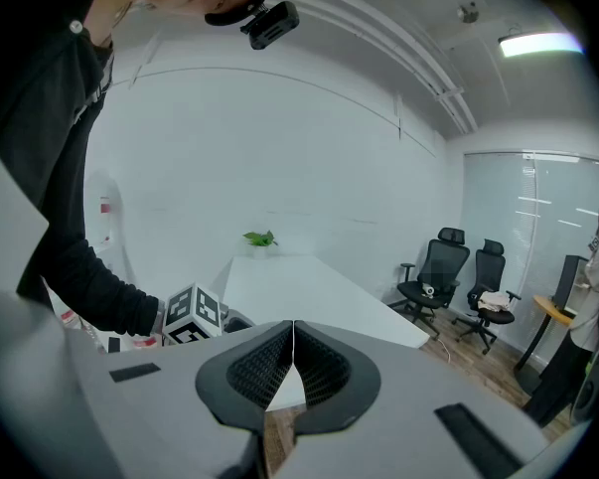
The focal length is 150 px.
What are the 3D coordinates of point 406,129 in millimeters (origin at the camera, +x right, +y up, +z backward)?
(1213, 1261, -1274)

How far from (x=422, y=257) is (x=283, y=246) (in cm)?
204.4

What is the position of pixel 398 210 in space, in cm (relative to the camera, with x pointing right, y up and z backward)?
(107.0, 32.3, -143.6)

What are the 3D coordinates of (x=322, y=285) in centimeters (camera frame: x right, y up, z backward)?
(11.3, -22.8, -71.6)

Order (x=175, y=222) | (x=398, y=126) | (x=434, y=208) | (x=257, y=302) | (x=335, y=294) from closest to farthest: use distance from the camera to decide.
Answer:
(x=257, y=302) < (x=335, y=294) < (x=175, y=222) < (x=398, y=126) < (x=434, y=208)

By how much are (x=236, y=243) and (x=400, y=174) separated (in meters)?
1.709

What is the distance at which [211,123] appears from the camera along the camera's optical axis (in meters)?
0.760

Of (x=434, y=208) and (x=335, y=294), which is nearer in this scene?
(x=335, y=294)

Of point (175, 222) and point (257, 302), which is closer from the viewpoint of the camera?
point (257, 302)

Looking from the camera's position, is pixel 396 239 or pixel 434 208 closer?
pixel 396 239

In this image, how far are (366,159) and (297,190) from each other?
70.9 cm

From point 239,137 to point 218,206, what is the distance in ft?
1.558

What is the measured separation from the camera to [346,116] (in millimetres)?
1035

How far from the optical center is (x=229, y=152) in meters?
0.850

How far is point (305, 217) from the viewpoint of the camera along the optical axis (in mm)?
1116

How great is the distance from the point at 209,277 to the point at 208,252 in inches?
7.44

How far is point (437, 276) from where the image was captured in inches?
54.00

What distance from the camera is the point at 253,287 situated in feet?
2.038

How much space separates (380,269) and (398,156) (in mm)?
1241

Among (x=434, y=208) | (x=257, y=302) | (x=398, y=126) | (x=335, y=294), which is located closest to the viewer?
(x=257, y=302)

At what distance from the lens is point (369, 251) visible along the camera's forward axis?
1403mm

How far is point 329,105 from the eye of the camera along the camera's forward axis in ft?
3.184

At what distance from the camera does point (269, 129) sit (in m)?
0.891
